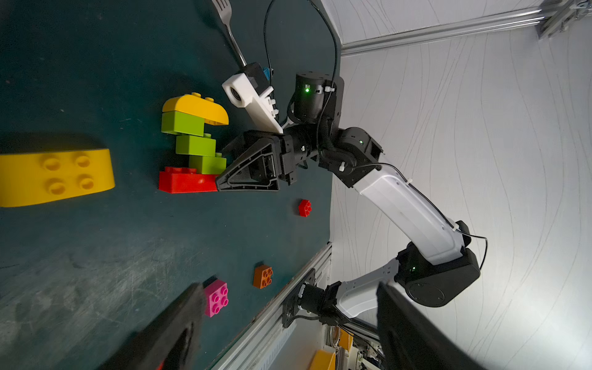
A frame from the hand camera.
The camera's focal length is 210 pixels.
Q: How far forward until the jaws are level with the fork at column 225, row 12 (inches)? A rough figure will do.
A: 11 in
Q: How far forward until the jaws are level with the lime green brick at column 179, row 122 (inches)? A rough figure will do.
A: 6 in
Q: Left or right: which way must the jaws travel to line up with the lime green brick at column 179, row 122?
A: Left
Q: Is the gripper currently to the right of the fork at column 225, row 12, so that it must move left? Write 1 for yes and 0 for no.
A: 1
